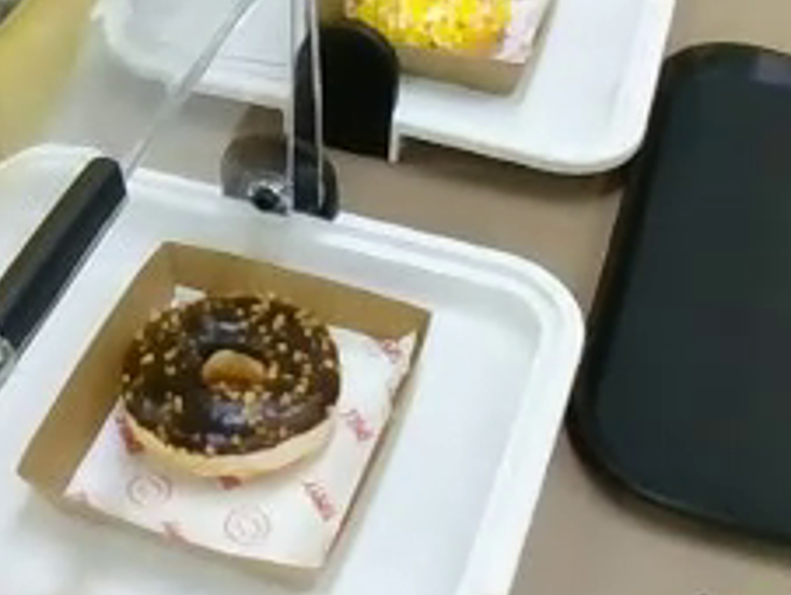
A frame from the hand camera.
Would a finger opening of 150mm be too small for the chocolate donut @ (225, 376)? No.
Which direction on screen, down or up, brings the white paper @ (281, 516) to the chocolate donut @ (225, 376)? Up.
